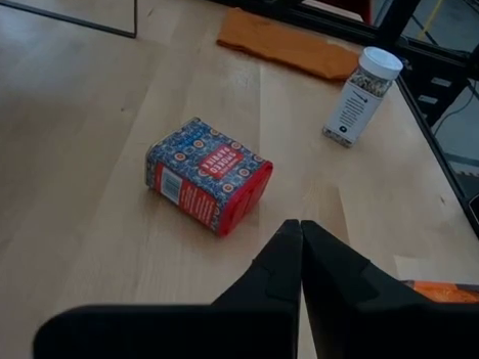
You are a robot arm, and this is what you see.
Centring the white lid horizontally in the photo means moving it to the left.
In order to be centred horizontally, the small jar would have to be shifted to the left.
